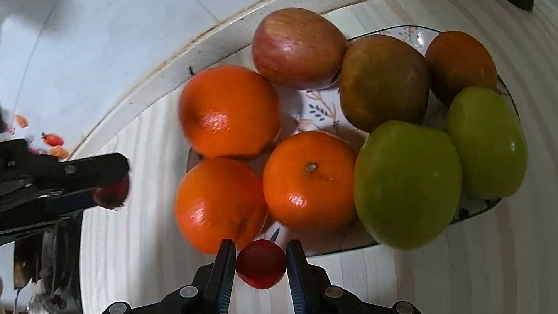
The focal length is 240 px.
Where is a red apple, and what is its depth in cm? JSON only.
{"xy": [299, 49], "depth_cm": 13.2}
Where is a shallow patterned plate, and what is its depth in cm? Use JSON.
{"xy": [307, 110], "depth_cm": 19.6}
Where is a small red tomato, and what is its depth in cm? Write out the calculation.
Pixel: (260, 262)
Opposite edges: (240, 251), (282, 276)
Span in pixels = sqrt((282 - 240)**2 + (276 - 251)**2) = 49 px
True span ~ 2.5 cm
Distance from the camera = focal length * true span / span in pixels = 240 * 2.5 / 49 = 12.2 cm
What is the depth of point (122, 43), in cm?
24.1
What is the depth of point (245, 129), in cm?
15.7
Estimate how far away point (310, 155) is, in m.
0.129
